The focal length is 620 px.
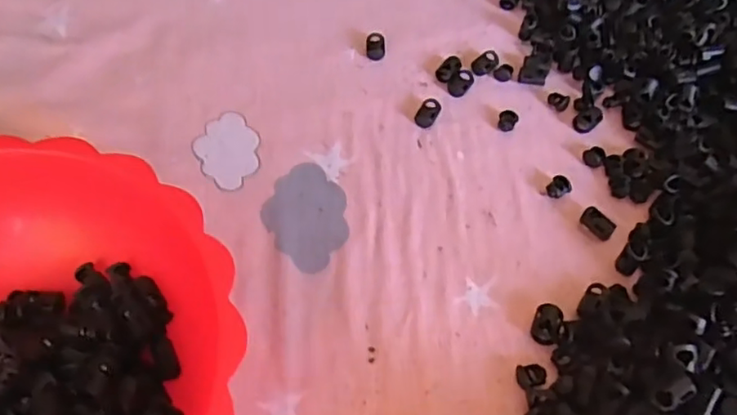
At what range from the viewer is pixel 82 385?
10.88 inches

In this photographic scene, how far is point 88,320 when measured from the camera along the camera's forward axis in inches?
11.85

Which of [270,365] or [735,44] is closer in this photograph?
[270,365]

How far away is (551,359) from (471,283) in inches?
2.35

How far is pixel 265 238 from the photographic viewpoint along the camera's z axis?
1.205ft

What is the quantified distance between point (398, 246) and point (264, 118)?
14.1cm

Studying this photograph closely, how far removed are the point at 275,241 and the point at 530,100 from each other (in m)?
0.207

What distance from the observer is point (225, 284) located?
10.79 inches

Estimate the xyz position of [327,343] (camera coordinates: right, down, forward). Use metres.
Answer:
(-0.022, 0.072, 0.327)

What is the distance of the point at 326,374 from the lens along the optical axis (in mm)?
317

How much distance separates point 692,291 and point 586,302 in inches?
2.08

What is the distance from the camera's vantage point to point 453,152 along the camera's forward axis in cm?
40.9

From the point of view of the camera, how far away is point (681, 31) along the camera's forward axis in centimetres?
44.5

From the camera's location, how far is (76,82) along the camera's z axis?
44.9 centimetres

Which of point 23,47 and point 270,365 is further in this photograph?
point 23,47

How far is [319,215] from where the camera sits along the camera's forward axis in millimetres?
377

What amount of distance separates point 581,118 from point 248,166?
0.740ft

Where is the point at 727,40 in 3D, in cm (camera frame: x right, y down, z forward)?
(25.5, -11.9, 43.8)

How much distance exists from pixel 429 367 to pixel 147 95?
27.7 cm

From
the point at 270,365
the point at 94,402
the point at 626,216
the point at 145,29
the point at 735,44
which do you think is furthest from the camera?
the point at 145,29

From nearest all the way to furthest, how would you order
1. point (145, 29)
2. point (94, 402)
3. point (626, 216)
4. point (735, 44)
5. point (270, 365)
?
point (94, 402), point (270, 365), point (626, 216), point (735, 44), point (145, 29)

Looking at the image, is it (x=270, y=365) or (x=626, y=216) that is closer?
(x=270, y=365)

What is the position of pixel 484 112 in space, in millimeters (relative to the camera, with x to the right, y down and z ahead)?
(81, -66, 430)
